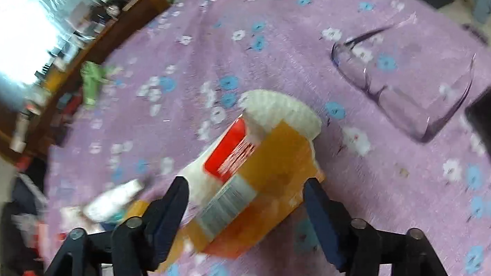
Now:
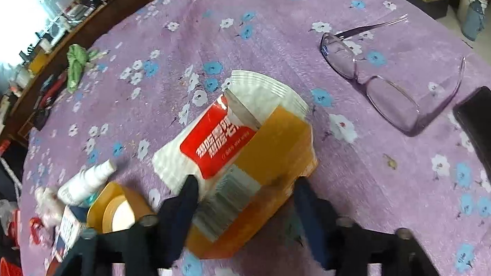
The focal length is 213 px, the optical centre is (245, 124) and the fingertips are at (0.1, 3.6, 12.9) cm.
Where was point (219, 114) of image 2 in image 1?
[239, 134]
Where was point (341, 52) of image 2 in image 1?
[352, 60]
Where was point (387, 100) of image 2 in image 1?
[399, 107]
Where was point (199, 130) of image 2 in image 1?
[220, 150]
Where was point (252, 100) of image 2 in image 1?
[268, 120]
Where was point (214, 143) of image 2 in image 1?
[234, 162]
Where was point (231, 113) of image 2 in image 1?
[249, 133]
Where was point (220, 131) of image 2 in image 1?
[240, 151]
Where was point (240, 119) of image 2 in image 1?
[258, 139]
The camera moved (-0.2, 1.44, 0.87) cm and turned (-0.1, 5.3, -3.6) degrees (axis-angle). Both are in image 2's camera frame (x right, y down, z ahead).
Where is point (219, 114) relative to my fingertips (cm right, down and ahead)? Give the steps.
In image 1: (239, 134)
Lens distortion: small
With the camera's turn undone = (239, 134) rotated by (0.1, -5.3, 3.6) degrees = (219, 133)
Disparity in y = 133 - 114 = 19 px
Pixels from centre = 133 - 124 = 9 px
Depth = (focal length × move down - pixels from centre × move ahead) / disparity = (213 × 1.44 - 9 × 0.87) / 19 = (306.72 - 7.83) / 19 = 298.89 / 19 = 15.7 cm
Right of the camera = (x - centre x) × depth / focal length = (219 - 245) × 15.7 / 213 = -1.9 cm
Down from the camera = (y - centre y) × depth / focal length = (114 - 124) × 15.7 / 213 = -0.7 cm
Offset = (right, down, depth) - fingertips = (-1.9, -0.7, 15.7) - (0.1, 3.6, 12.9) = (-2.0, -4.3, 2.8) cm
Between the fingers? no
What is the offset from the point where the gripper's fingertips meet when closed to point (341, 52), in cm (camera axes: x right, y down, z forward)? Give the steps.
In image 1: (352, 60)
Lens distortion: too large to triangulate
Estimated depth ≈ 18.1 cm
Right of the camera ≈ 9.2 cm
Down from the camera ≈ -7.0 cm
Offset = (right, down, depth) - fingertips = (9.2, -7.0, 18.1) - (0.1, 3.6, 12.9) = (9.1, -10.6, 5.2) cm
Between the fingers? no
